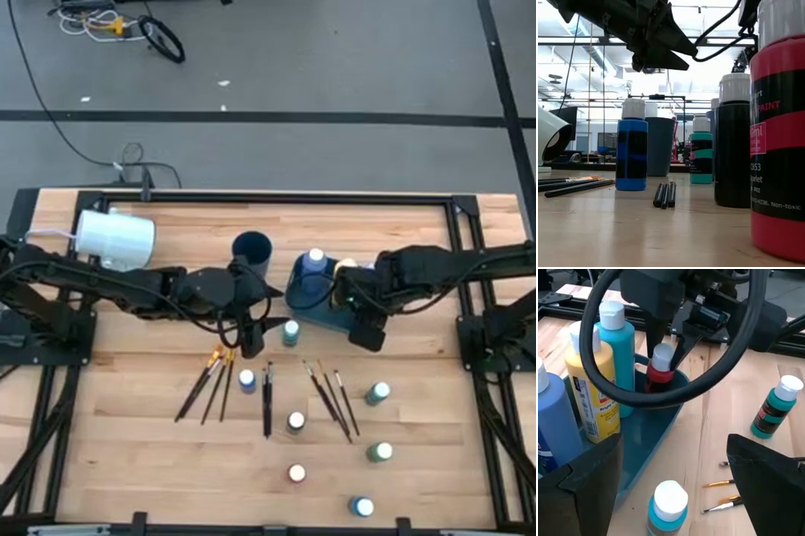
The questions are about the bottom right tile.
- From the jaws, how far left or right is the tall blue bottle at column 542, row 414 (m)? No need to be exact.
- 0.10 m to the left, roughly.
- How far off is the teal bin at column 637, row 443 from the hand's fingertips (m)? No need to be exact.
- Approximately 0.23 m.
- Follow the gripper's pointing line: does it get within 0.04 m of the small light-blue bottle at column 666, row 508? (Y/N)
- N
